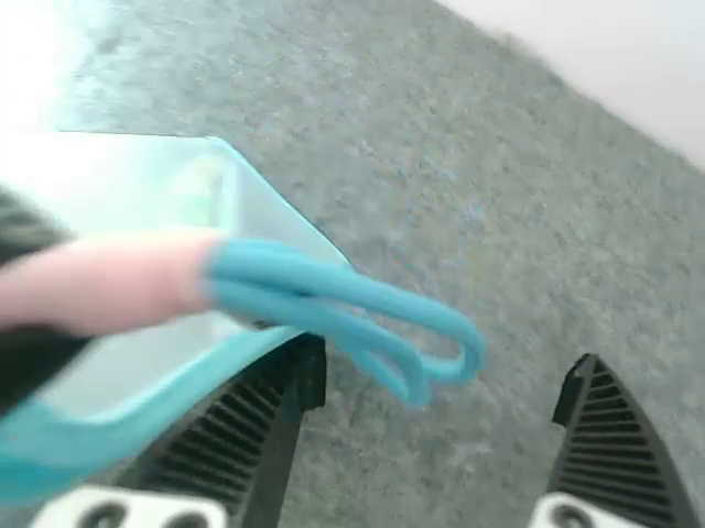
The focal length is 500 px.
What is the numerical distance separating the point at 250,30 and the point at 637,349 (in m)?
0.337

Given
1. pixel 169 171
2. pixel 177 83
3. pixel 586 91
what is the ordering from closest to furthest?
pixel 169 171 < pixel 177 83 < pixel 586 91

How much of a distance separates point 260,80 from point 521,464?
29.0cm

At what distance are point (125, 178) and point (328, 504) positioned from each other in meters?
0.208

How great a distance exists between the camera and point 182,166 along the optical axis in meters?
0.297

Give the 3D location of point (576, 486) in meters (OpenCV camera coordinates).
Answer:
(0.035, 0.036, 0.082)

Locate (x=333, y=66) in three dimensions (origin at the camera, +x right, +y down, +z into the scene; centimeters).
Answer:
(-2.3, -14.4, 36.2)

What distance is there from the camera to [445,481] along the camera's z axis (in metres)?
0.248

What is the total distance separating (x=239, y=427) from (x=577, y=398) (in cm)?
7.1

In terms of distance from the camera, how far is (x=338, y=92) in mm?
353

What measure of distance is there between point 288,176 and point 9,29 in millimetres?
213

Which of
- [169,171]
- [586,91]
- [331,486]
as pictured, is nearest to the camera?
[331,486]

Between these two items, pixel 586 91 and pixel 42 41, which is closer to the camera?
pixel 42 41

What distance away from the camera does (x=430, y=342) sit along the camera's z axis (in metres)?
0.279

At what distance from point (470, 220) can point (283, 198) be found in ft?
0.396

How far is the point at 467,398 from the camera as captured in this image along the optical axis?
0.881 feet

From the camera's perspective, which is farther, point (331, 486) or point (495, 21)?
point (495, 21)

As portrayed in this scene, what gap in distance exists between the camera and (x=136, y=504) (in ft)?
0.234

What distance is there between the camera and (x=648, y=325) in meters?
0.309

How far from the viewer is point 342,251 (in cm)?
29.7

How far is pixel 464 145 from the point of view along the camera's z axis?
1.152ft

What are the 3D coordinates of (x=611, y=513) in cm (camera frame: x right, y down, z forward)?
(3.7, 3.8, 7.5)

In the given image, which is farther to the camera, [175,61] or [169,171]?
[175,61]
